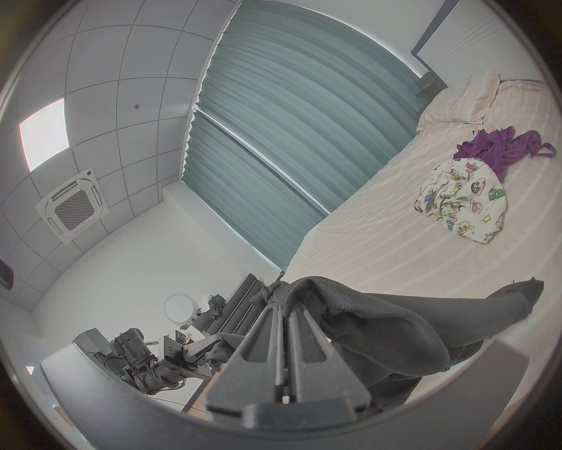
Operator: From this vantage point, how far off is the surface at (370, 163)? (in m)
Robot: About 1.38 m from the camera.
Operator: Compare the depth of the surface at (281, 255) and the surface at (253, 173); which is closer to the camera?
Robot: the surface at (253, 173)
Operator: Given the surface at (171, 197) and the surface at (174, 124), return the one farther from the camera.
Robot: I'd go with the surface at (171, 197).
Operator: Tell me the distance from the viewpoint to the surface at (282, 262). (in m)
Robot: It's 2.85 m away.
